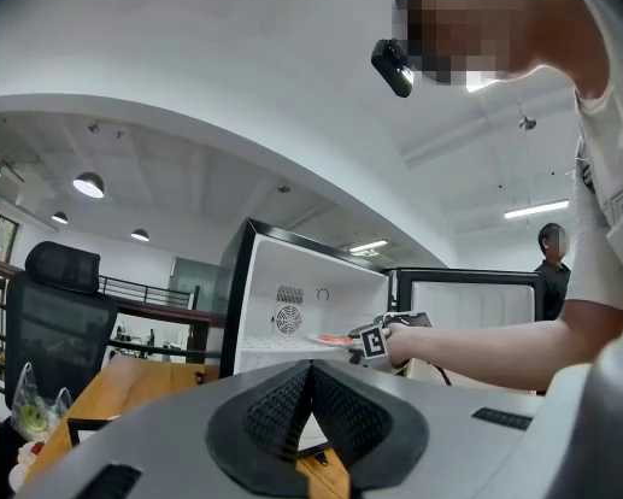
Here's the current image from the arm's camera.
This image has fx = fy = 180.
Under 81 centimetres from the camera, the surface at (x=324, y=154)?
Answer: no
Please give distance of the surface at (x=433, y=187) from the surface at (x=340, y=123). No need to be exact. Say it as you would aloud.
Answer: two hundred thirty-six centimetres
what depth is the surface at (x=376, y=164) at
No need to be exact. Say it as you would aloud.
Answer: two hundred ten centimetres
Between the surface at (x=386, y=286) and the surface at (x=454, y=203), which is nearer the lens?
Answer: the surface at (x=386, y=286)
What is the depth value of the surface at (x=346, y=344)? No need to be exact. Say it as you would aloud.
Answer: forty centimetres
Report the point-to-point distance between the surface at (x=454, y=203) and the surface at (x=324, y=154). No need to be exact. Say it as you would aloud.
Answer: three hundred twenty-one centimetres
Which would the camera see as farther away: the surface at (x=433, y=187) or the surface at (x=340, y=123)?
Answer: the surface at (x=433, y=187)
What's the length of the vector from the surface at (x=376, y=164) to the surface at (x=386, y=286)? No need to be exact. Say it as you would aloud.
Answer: two hundred eight centimetres
